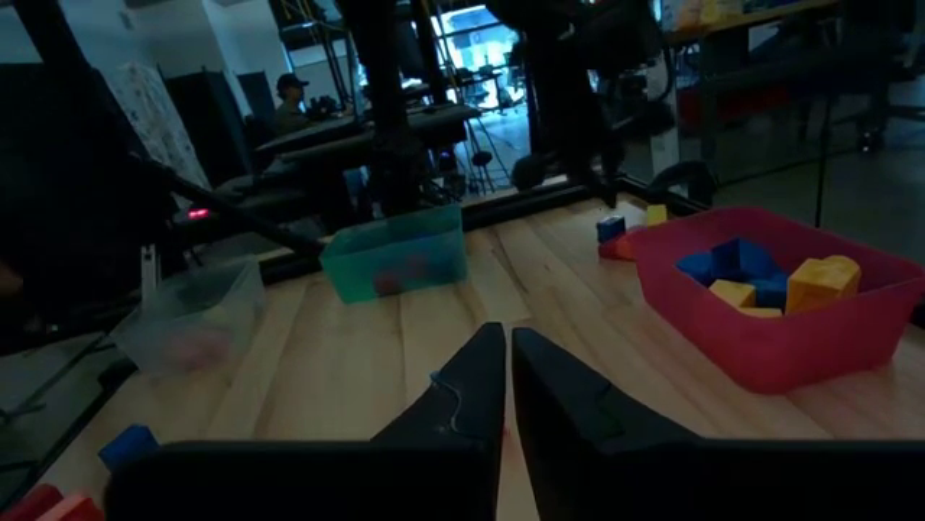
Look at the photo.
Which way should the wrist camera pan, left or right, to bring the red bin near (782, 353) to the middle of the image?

right

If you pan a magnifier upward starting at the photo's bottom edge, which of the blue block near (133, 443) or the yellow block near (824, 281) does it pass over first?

the blue block

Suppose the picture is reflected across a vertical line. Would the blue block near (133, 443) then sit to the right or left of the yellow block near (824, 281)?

right

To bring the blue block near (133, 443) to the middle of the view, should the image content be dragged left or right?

right

